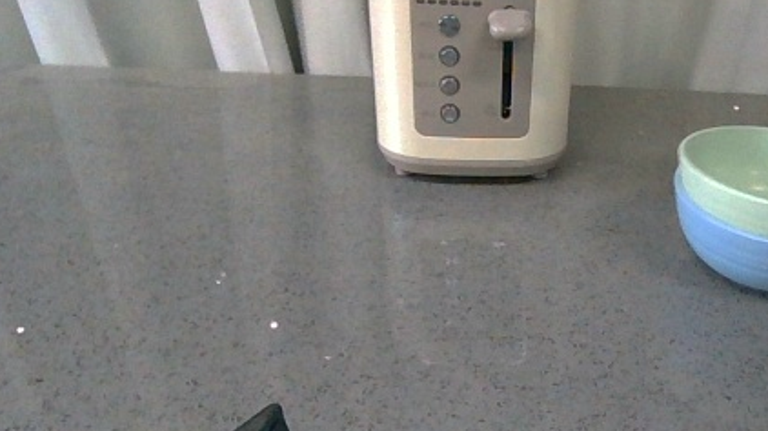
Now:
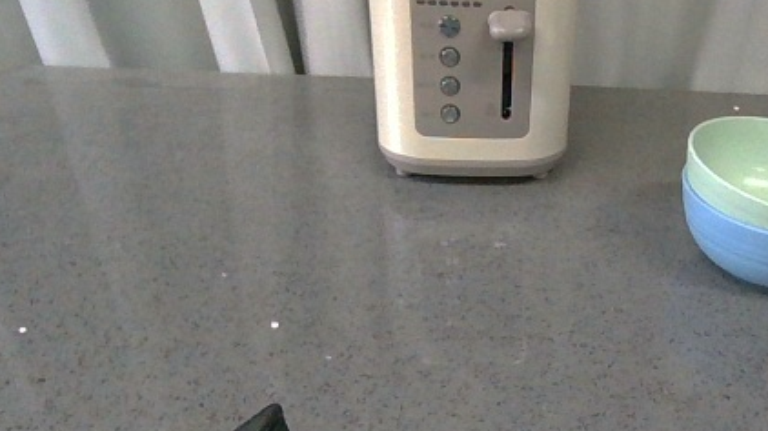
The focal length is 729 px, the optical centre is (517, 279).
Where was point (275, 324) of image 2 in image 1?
[274, 324]
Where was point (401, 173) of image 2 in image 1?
[400, 173]
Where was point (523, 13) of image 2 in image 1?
[523, 12]
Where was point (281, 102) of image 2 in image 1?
[280, 101]
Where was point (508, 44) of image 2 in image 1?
[508, 43]
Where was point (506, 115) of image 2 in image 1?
[506, 115]
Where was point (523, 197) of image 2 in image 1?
[522, 197]
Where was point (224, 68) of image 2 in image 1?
[223, 67]
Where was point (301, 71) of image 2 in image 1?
[300, 71]
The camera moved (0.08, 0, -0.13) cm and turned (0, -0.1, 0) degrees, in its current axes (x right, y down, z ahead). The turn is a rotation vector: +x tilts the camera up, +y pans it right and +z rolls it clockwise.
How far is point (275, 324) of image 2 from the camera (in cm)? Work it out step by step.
Match in image 1: (274, 324)
Lens distortion: small
Without the rotation = (274, 324) rotated by (0, 0.1, 0) degrees = (275, 324)
Disparity in x = 275 - 275 = 0 px, too small to triangulate
Depth ≈ 41.4 cm
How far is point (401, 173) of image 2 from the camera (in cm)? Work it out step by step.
Match in image 1: (400, 173)
Lens distortion: small
Without the rotation = (400, 173) rotated by (0, 0.1, 0) degrees = (401, 173)
Disparity in x = 401 - 401 = 0 px, too small to triangulate
Depth ≈ 58.6 cm
